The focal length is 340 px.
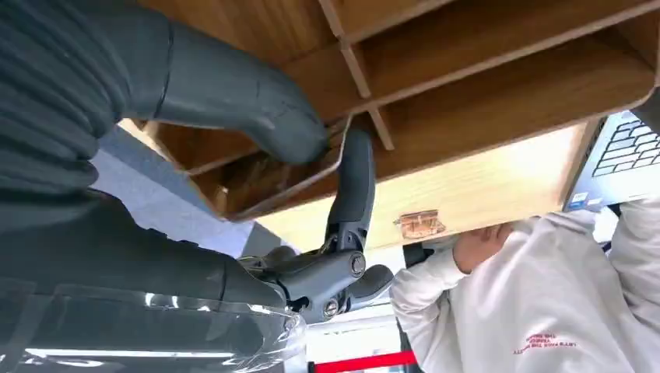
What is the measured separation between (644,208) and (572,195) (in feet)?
1.231

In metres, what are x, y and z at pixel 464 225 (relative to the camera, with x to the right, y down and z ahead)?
(0.227, 0.063, 0.571)

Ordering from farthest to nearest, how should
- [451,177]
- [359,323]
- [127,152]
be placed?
1. [359,323]
2. [127,152]
3. [451,177]

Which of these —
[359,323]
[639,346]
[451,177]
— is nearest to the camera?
[451,177]

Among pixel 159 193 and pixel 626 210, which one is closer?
pixel 626 210

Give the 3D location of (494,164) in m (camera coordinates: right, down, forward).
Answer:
(0.198, -0.030, 0.405)

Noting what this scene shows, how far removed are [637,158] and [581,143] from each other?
3.24 inches

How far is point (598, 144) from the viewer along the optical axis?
1.200ft

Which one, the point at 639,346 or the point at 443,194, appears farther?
the point at 639,346

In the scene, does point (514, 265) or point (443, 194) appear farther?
point (514, 265)

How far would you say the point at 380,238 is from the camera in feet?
1.926

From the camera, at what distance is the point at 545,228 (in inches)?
32.76

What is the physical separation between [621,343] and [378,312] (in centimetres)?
342.3

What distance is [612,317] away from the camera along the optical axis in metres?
0.731

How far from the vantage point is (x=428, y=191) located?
457 millimetres

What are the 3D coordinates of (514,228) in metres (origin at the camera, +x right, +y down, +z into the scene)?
(0.447, 0.095, 0.816)

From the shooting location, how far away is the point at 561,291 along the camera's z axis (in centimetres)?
76.3

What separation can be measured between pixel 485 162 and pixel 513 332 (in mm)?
568

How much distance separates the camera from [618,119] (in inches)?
12.98

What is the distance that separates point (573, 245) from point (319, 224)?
0.685 meters

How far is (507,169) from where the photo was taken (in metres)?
0.416

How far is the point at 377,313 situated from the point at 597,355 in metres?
3.424

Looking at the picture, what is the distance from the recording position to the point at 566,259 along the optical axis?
79.3 cm
